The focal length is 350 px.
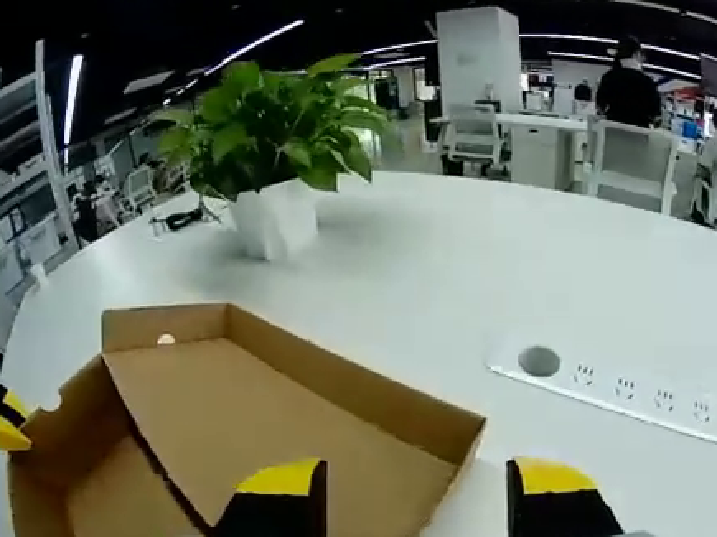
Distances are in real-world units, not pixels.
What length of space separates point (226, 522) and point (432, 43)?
6088mm

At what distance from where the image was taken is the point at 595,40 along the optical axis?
12.240 feet

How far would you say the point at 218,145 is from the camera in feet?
1.273

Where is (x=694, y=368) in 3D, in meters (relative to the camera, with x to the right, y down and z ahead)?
(0.325, 0.088, 0.209)

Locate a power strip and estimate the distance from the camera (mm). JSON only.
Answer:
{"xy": [628, 391], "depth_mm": 217}

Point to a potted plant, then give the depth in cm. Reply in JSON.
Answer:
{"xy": [274, 152], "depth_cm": 47.8}

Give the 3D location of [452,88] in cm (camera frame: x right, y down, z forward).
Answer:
(131.6, -282.6, 470.6)

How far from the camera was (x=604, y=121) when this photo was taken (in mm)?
1288

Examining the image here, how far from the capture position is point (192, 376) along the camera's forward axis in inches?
10.45

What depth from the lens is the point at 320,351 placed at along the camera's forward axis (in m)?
0.276

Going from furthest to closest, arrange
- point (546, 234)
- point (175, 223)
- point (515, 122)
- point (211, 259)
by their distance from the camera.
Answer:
point (515, 122)
point (175, 223)
point (211, 259)
point (546, 234)

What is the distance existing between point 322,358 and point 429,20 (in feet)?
19.681

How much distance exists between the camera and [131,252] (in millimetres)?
852

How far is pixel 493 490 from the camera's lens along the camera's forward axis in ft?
0.600

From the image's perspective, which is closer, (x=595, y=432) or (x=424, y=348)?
(x=595, y=432)

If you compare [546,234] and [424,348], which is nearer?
[424,348]

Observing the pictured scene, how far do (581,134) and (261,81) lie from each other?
3.174m

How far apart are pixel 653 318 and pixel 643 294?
54mm

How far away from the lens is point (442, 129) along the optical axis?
10.009 ft
